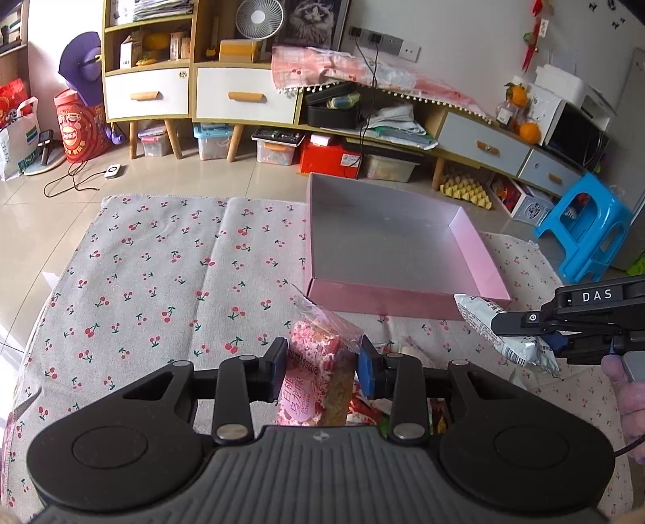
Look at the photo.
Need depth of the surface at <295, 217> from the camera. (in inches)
15.5 inches
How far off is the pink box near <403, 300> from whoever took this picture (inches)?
11.6 inches
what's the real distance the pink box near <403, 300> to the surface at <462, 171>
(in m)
1.352 metres
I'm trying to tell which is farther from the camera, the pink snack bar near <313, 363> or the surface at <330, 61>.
the surface at <330, 61>
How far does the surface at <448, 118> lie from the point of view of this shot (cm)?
93.8 centimetres
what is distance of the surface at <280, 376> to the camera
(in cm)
11.3 centimetres
